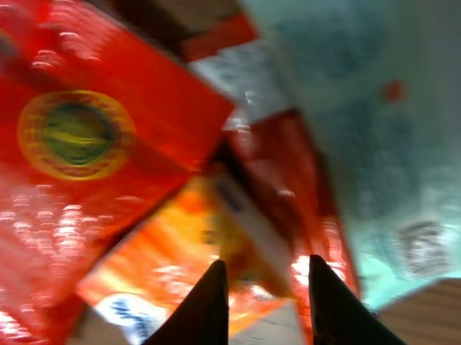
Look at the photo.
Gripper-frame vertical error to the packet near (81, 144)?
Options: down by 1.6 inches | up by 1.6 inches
up by 1.6 inches
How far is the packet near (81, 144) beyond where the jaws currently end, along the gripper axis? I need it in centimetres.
1.6 centimetres
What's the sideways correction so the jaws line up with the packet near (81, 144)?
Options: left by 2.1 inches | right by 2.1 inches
left by 2.1 inches
